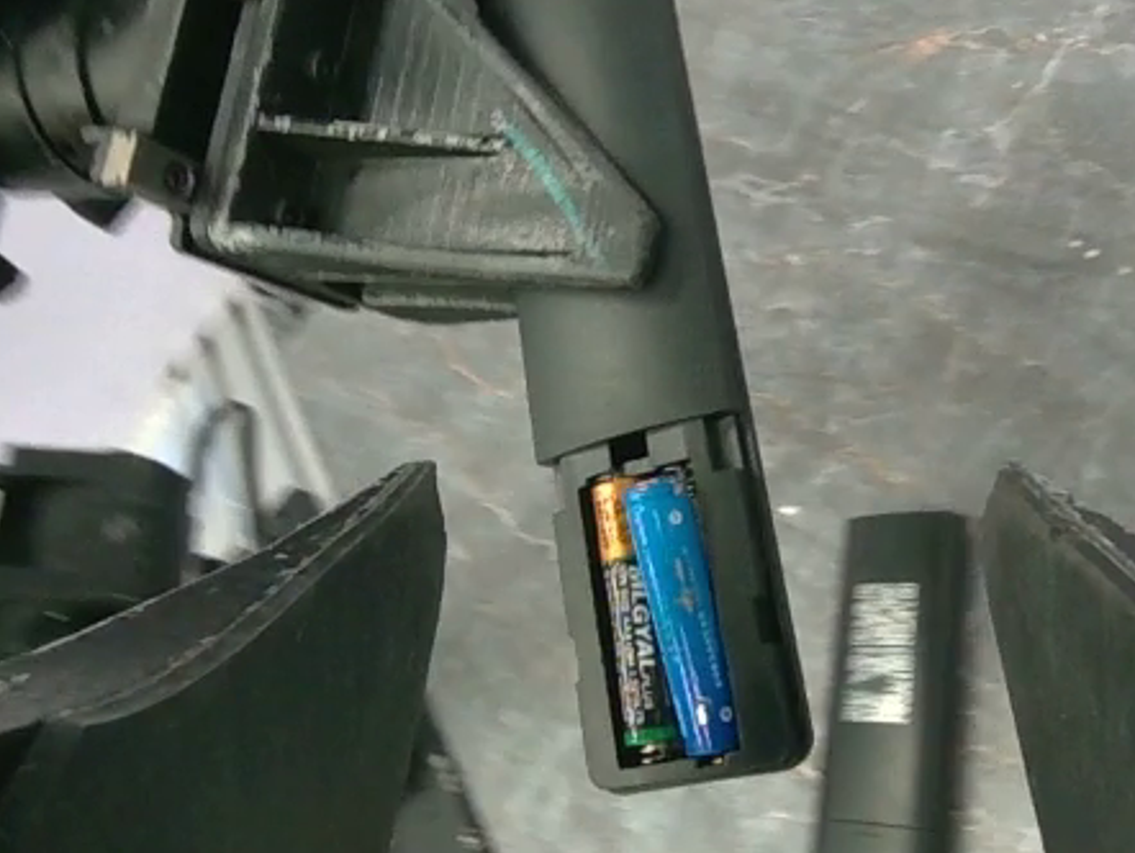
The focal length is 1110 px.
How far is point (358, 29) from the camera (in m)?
0.216
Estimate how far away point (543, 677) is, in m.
0.414
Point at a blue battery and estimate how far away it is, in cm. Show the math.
Pixel: (658, 497)
Opposite edges: (653, 476), (716, 757)
Span in pixels = sqrt((716 - 653)^2 + (757 - 476)^2) = 288 px
Real span: about 4.3 cm
Distance from the camera = focal length * real span / span in pixels = 1110 * 4.3 / 288 = 16.6 cm
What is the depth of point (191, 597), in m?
0.096
